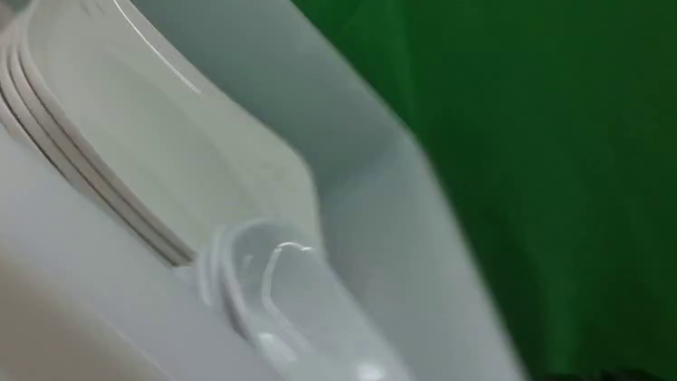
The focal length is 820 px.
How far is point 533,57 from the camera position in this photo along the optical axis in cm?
61.7

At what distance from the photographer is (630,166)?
62.3 centimetres

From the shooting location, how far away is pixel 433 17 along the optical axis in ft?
2.056

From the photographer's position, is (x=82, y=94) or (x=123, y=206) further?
(x=82, y=94)

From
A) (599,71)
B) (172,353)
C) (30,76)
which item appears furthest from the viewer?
(599,71)

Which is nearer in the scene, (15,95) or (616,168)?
(15,95)

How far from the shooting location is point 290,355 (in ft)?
1.155

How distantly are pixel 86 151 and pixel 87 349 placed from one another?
0.244m

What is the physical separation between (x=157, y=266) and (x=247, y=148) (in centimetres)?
45.0

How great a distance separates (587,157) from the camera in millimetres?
633

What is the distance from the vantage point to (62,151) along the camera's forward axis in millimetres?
348

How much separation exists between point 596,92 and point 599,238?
4.65 inches

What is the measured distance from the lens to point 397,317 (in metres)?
0.473

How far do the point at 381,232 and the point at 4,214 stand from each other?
1.508 feet

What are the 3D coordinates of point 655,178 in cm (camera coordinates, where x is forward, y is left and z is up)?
(61.9, -23.2, 0.8)

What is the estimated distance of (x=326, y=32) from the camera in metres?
0.647

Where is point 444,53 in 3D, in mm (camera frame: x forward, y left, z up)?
(636, -81, 104)

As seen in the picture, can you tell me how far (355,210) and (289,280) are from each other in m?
0.260

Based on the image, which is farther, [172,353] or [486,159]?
[486,159]

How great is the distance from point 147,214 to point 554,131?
37.4cm

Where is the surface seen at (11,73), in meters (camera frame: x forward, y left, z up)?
(0.346, 0.140, 0.050)

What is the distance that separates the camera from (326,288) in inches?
14.78

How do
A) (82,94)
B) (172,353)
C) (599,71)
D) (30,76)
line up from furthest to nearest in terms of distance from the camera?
1. (599,71)
2. (82,94)
3. (30,76)
4. (172,353)
